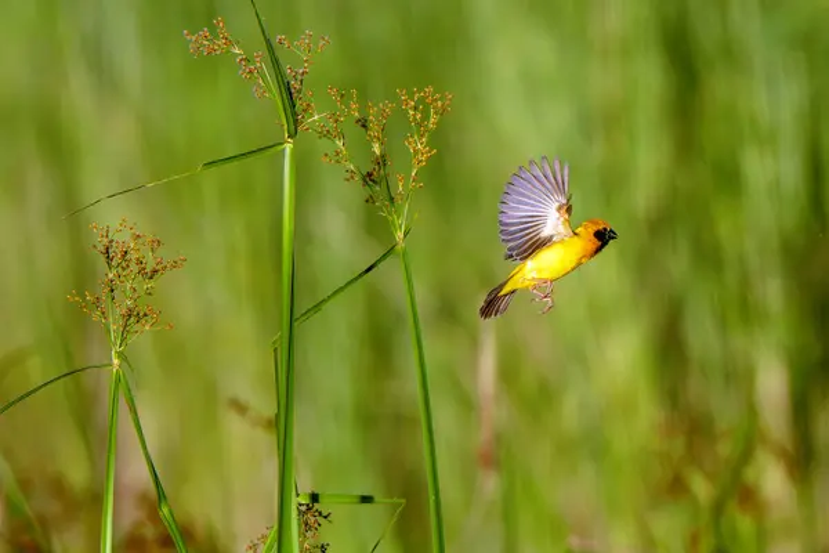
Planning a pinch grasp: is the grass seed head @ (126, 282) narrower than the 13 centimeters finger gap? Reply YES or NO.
YES
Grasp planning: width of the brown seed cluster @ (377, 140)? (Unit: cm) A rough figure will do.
12
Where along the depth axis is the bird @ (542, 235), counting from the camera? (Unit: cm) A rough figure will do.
161
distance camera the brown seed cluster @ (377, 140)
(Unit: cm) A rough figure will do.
145
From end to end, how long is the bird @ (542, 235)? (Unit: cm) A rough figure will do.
15
